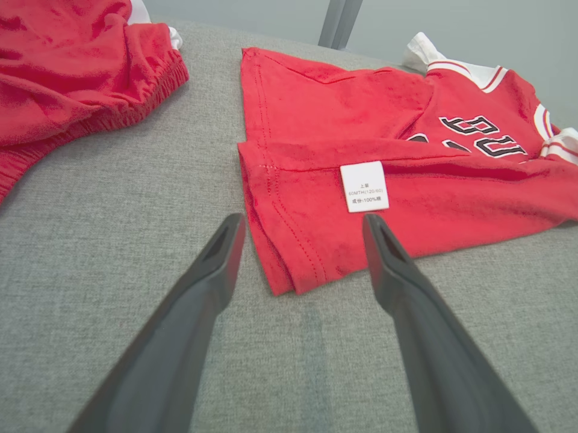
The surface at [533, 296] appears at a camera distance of 18.9 centimeters.
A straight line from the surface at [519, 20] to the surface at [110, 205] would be 89.7 centimeters long.
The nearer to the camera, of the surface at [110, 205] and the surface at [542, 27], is the surface at [110, 205].
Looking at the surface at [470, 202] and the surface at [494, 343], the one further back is the surface at [470, 202].
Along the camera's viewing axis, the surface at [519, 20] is 62.1 centimeters out.
